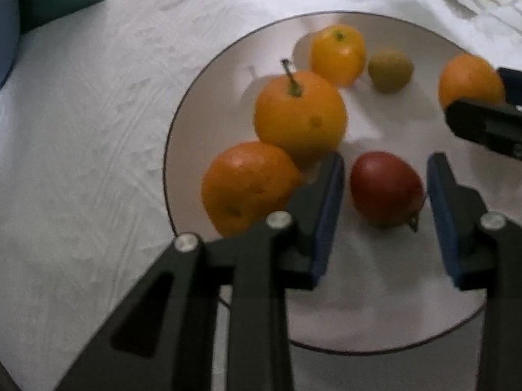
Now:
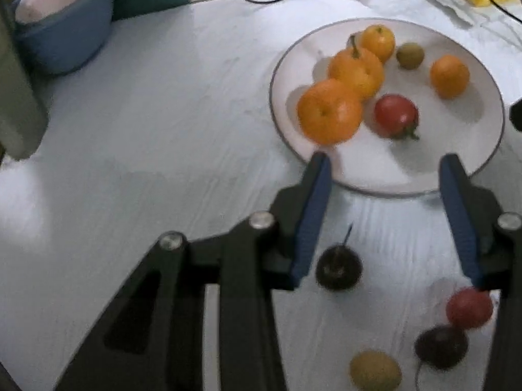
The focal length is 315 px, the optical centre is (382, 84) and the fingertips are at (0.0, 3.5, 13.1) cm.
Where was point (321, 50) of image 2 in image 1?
[253, 67]
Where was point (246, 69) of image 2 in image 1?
[154, 99]
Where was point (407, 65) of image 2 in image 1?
[386, 88]
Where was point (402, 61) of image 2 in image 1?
[377, 81]
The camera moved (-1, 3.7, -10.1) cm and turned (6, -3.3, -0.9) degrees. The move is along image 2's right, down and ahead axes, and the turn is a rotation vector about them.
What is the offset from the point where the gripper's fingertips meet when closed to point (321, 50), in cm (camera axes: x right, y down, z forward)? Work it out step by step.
Same point in image 1: (253, 67)
Lens distortion: small
Corrected for the turn = (253, 67) rotated by (-6, 3.3, 0.9) degrees = (274, 98)
Disparity in y = 98 - 50 = 48 px
Pixels from centre = 98 - 84 = 14 px
Depth = (focal length * move down - pixels from centre * move ahead) / disparity = (315 * 3.7 - 14 * (-10.1)) / 48 = (1165.5 - (-141.4)) / 48 = 1306.9 / 48 = 27.2 cm
Right of the camera = (x - centre x) * depth / focal length = (321 - 382) * 27.2 / 315 = -5.3 cm
Down from the camera = (y - centre y) * depth / focal length = (50 - 84) * 27.2 / 315 = -2.9 cm
From the fingertips = (right, down, depth) - fingertips = (-5.3, -2.9, 27.2) - (0.0, 3.5, 13.1) = (-5.3, -6.4, 14.1) cm
Is that point where the fingertips would close? no
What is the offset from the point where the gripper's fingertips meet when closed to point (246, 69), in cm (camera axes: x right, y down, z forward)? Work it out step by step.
Same point in image 1: (154, 99)
Lens distortion: too large to triangulate
Estimated depth ~ 26.4 cm
Right of the camera ~ -12.2 cm
Down from the camera ~ -1.3 cm
From the fingertips = (right, down, depth) - fingertips = (-12.2, -1.3, 26.4) - (0.0, 3.5, 13.1) = (-12.2, -4.8, 13.3) cm
Is that point where the fingertips would close? no
